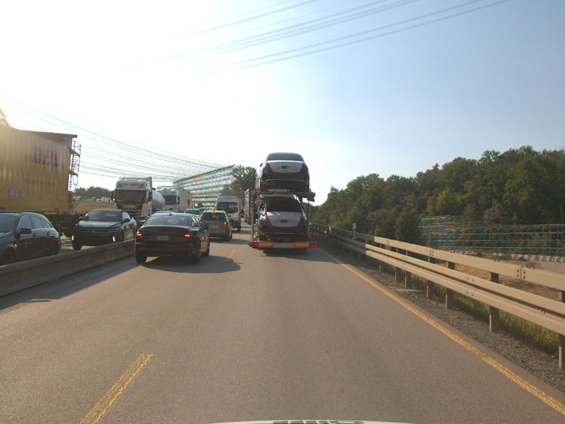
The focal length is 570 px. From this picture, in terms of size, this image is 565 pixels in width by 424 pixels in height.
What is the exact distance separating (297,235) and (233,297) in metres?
10.6

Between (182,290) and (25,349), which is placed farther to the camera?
(182,290)

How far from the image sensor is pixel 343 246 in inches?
951

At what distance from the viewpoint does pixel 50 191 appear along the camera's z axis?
21793mm

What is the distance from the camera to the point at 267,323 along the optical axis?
807 cm

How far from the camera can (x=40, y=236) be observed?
1391 centimetres

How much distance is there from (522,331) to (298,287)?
15.3 ft

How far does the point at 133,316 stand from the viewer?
841 cm

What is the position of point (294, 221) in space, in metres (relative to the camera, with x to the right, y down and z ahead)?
(0.44, 0.33, 20.77)

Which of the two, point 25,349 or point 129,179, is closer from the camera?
point 25,349

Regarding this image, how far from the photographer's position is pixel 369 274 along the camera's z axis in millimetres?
14566

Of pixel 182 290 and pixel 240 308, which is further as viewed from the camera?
pixel 182 290

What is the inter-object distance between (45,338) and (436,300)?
7009 millimetres

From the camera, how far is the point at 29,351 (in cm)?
626

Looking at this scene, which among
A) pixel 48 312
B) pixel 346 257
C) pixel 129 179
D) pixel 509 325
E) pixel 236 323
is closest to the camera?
pixel 236 323

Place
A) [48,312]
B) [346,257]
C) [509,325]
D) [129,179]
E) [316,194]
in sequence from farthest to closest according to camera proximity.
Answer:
[129,179] > [316,194] > [346,257] > [509,325] > [48,312]

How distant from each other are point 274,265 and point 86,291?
7.06 metres

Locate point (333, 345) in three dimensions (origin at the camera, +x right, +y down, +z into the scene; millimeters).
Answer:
(599, 1485, 6648)

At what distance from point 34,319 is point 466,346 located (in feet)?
19.0

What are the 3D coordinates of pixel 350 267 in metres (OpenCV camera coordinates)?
(2.00, 1.54, 16.67)

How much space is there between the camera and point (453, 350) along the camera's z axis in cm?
667

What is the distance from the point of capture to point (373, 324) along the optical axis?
799 centimetres

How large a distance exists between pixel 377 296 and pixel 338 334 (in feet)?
11.4
